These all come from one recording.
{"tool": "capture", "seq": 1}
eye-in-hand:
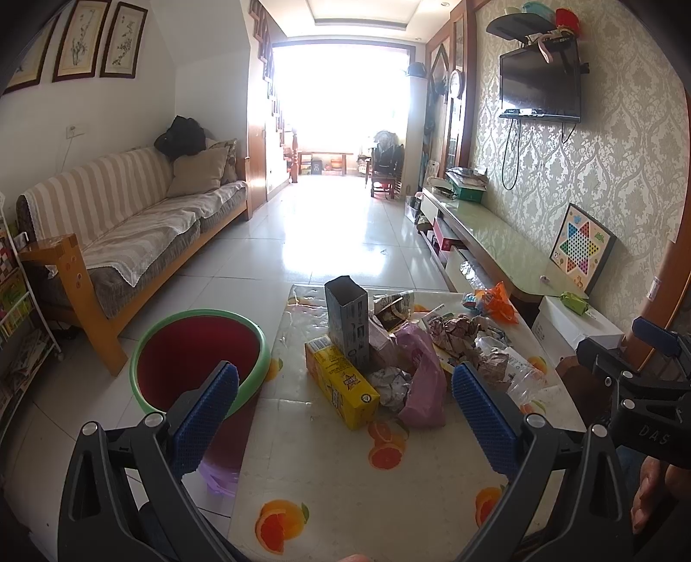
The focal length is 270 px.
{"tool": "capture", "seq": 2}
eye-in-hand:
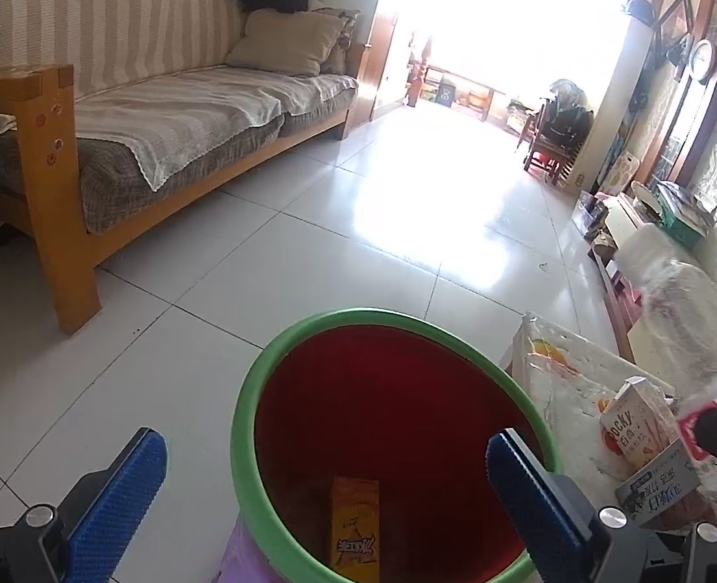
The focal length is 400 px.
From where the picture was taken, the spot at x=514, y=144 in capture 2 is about 372.9 cm away.
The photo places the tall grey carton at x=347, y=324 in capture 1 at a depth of 31.9 cm.
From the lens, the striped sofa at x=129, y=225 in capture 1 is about 113.6 cm away.
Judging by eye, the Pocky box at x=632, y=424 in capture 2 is 31.5 cm from the camera.
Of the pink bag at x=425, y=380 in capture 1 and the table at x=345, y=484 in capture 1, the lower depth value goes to the table.
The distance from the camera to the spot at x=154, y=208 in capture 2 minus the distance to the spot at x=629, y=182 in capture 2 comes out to -135.8 cm.
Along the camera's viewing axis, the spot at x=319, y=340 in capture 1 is 37.2 cm out.
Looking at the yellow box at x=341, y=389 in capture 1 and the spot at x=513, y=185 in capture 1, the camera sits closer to the yellow box at x=341, y=389 in capture 1.
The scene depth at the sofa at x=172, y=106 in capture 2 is 93.5 cm.
